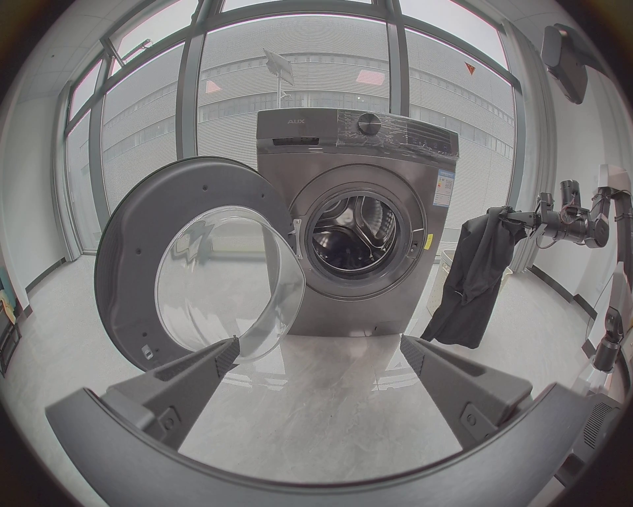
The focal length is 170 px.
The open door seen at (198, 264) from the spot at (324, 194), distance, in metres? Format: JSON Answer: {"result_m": 0.351}
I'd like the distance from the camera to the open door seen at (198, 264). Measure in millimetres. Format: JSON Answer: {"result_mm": 238}
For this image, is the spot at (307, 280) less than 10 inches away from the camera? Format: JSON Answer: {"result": false}
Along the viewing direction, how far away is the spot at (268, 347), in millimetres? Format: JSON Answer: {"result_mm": 314}
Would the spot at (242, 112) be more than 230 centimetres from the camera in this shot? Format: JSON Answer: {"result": false}
